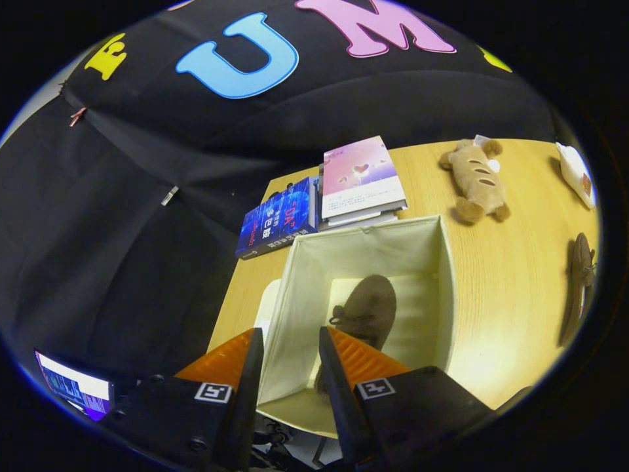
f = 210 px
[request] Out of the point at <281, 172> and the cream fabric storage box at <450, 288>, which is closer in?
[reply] cream fabric storage box at <450, 288>
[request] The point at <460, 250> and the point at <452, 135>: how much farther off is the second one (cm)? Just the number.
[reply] 16.3
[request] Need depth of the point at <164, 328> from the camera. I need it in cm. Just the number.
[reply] 64.8
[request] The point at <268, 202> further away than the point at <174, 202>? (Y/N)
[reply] N
